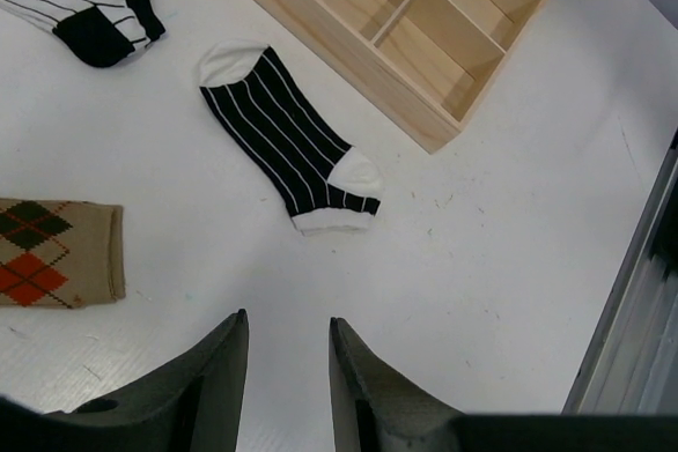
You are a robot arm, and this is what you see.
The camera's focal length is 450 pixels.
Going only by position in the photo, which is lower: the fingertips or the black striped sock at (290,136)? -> The fingertips
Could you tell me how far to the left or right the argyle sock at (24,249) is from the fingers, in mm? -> 193 millimetres to the left
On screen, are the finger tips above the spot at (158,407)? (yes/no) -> Yes
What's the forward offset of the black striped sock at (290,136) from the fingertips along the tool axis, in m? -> Approx. 0.264 metres
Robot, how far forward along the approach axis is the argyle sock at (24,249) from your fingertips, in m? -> Approx. 0.129 metres
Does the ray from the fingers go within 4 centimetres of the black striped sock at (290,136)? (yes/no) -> No
